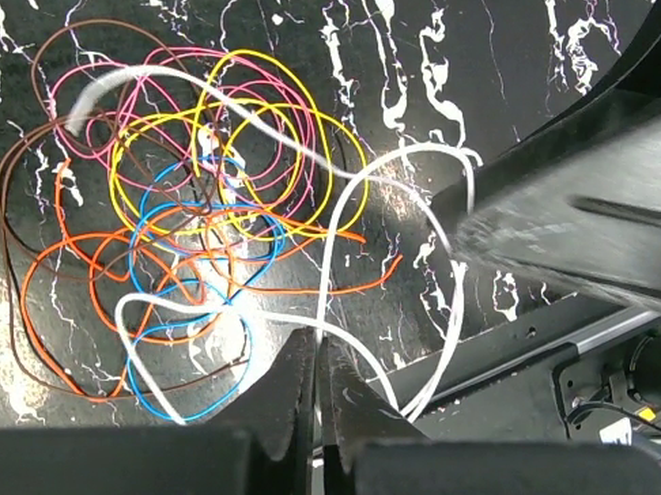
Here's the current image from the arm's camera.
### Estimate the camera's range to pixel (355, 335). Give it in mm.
380

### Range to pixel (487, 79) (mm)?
410

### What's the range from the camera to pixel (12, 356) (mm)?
305

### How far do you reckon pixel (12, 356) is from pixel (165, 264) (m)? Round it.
0.10

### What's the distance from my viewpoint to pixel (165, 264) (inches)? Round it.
13

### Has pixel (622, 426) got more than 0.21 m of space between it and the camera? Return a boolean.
true

